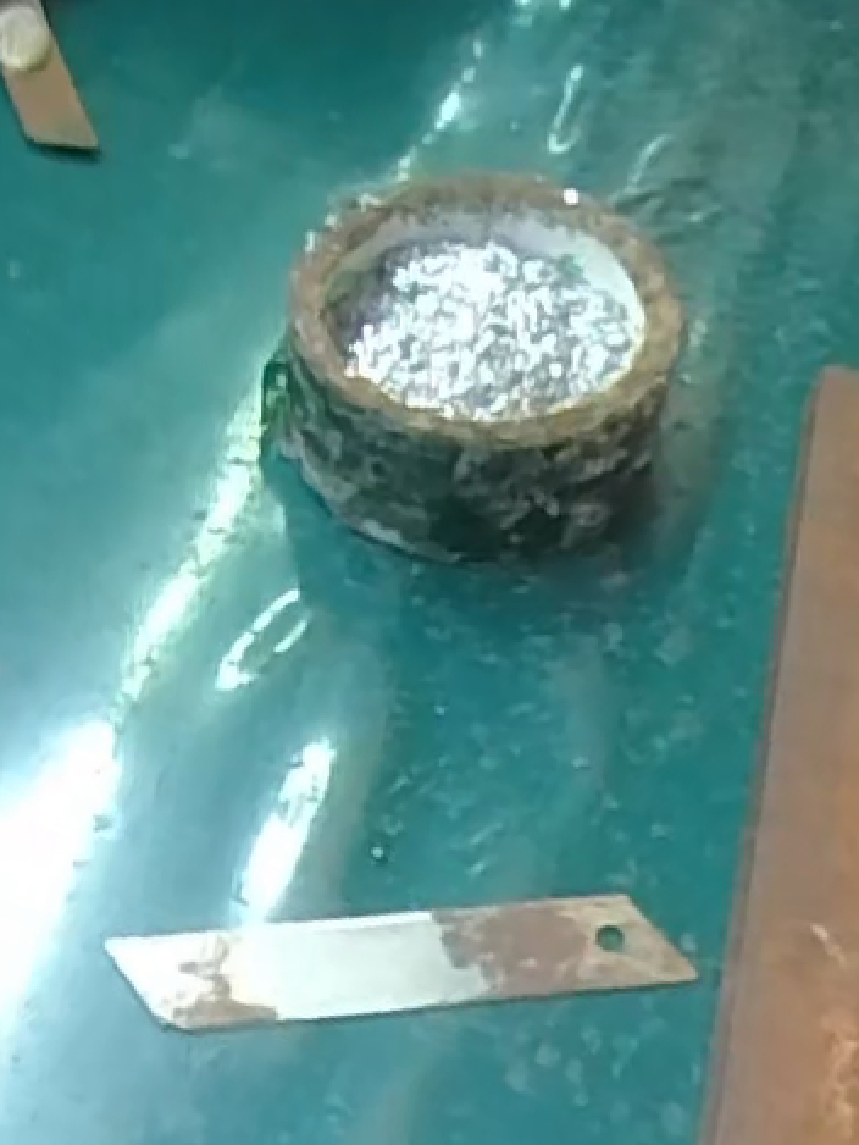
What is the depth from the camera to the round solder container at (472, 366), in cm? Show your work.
Edges: (263, 369), (677, 366)
True size across the line of sight ~ 9.2 cm
Apparent size = sqrt((677 - 263)**2 + (369 - 366)**2) = 414 px
Focal length ~ 1540 px
Distance = focal length * true size / apparent size = 1540 * 9.2 / 414 = 34.2 cm
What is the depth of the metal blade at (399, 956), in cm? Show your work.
Edges: (128, 985), (671, 941)
True size across the line of sight ~ 9.8 cm
Apparent size = sqrt((671 - 128)**2 + (985 - 941)**2) = 545 px
Distance = focal length * true size / apparent size = 1540 * 9.8 / 545 = 27.7 cm
